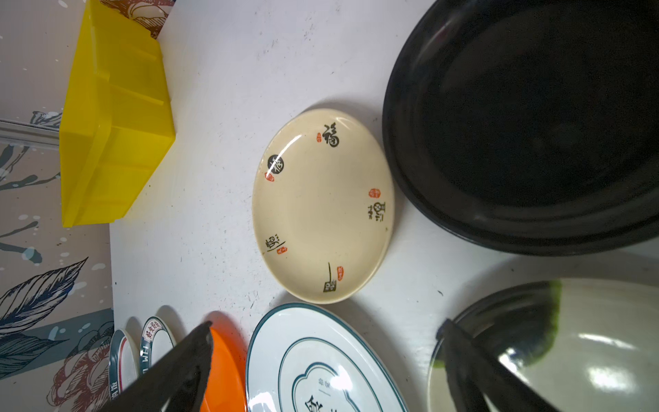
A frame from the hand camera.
Of the black plate near <527, 124> and the cream plate near <321, 214>, the more remote from the camera is the cream plate.
In this image, the depth of pixel <473, 232> is roughly 12.7 cm.
The Euclidean distance from the cream plate near <321, 214> to the black plate near <527, 124> measures 15.1 cm.
Seen from the camera, pixel <345, 313> lies at a depth of 19.4 cm.
Pixel <355, 221> lies at a distance from pixel <581, 201> of about 12.6 cm.
Of pixel <581, 201> and pixel <353, 400>, the lower depth value goes to pixel <581, 201>.
Relative to the camera, pixel <344, 236> sits at a depth of 19.5 cm.
Out of pixel <419, 54> and pixel <355, 221>, the one further from the camera is pixel <355, 221>.
